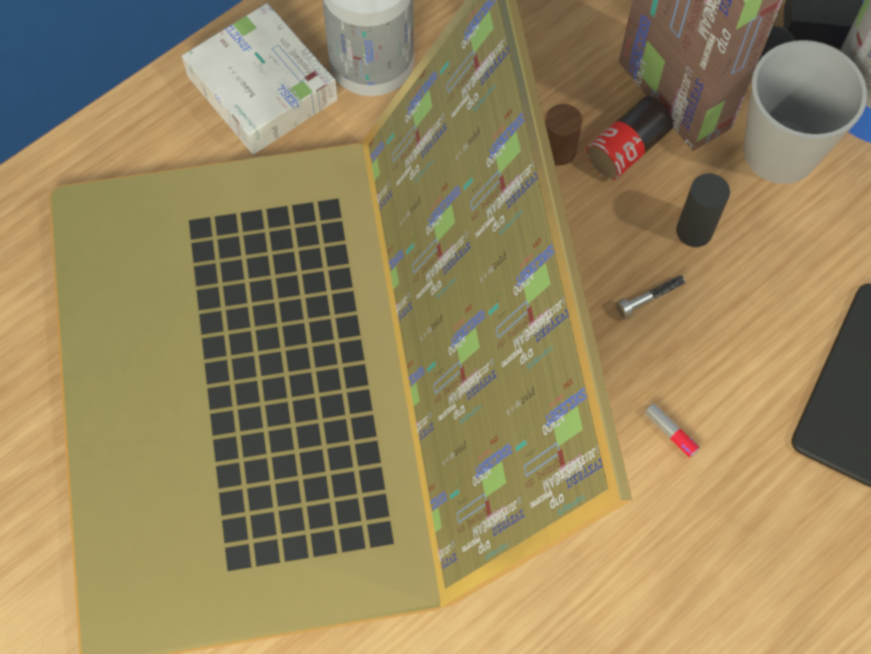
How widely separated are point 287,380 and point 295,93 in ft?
0.734

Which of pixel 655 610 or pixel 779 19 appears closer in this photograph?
pixel 655 610

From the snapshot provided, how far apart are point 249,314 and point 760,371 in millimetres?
365

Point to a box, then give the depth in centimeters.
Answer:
(260,77), 103.0 centimeters

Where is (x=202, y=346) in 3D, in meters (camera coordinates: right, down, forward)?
(-0.164, 0.014, 0.962)

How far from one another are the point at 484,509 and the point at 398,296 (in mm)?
187

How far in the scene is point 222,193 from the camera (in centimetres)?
101.1

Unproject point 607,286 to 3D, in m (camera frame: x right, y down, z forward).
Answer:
(0.125, -0.029, 0.996)

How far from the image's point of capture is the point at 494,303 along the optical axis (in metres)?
0.842

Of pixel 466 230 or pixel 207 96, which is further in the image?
pixel 207 96

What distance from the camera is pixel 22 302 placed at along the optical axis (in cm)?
98.8

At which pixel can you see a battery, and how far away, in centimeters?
(671, 430), 94.3 centimeters

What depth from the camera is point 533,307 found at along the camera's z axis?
31.59 inches

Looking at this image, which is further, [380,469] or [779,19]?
[779,19]

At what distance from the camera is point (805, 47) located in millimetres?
980

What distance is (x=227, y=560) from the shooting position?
0.902m

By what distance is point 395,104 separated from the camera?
3.215 ft

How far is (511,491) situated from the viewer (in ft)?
2.682

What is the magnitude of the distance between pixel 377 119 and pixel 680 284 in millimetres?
251
